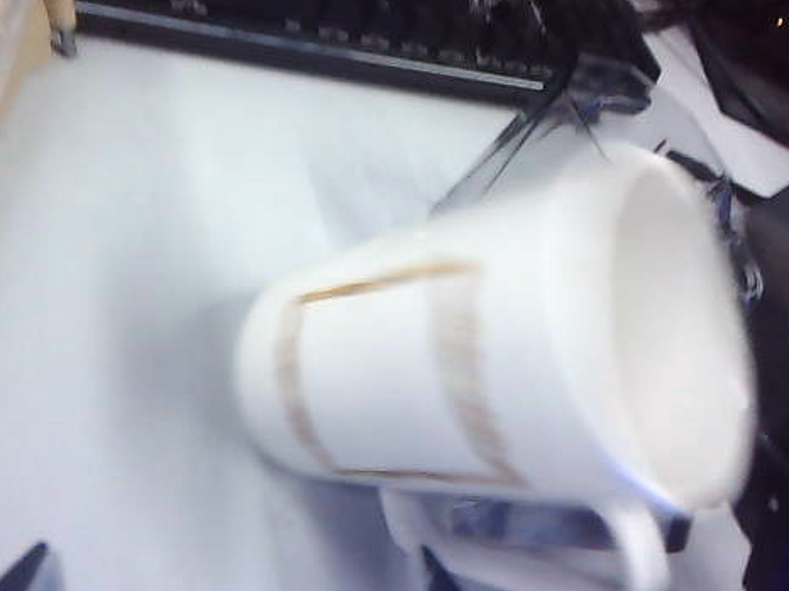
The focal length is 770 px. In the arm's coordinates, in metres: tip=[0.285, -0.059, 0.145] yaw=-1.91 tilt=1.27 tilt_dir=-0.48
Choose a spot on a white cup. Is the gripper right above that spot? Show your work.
White cup: at (429, 363)
Going straight down, the gripper lands: below the picture
Error right in the picture ≈ 0.047 m
Error up in the picture ≈ 0.054 m
Picture right, in the arm's axes = (cos(yaw), sin(yaw)) = (cos(-1.91), sin(-1.91)) = (-0.333, -0.943)
Picture up, in the arm's axes = (-sin(yaw), cos(yaw)) = (0.943, -0.333)
Move = error right * picture right + error up * picture up = 0.047 * (-0.333, -0.943) + 0.054 * (0.943, -0.333) = (0.035, -0.062) m
Target = tip + move = (0.285, -0.059) + (0.035, -0.062) = (0.320, -0.121) m
Length of the move = sqrt(0.035^2 + (-0.062)^2) = 0.071 m
Lined up (within 0.02 m)? 0.071 >= 0.02, so no
